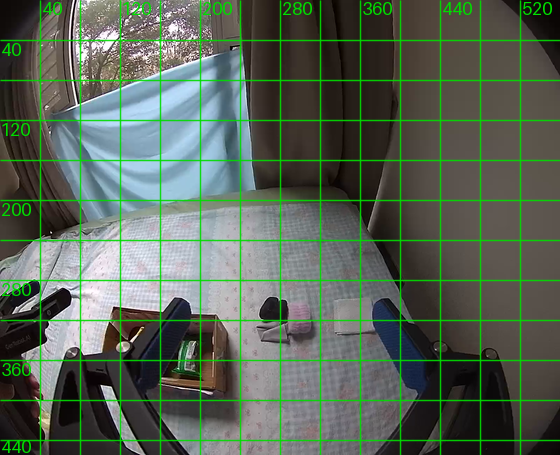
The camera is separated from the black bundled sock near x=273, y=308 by 51 cm.
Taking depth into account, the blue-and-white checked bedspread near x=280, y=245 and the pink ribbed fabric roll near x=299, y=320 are 28 cm apart.
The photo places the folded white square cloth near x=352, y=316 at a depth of 51 cm.
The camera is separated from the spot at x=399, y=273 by 79 cm.
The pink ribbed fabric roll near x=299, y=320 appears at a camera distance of 48 cm.
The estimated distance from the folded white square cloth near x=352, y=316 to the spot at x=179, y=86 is 113 cm.
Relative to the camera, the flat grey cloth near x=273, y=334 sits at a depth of 49 cm.
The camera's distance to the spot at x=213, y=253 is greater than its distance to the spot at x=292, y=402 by 31 cm.
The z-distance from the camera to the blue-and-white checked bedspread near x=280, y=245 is 69 cm.
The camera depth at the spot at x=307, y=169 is 87 cm.
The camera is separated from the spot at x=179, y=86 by 72 cm.
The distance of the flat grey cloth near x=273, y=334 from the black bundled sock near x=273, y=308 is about 7 cm.
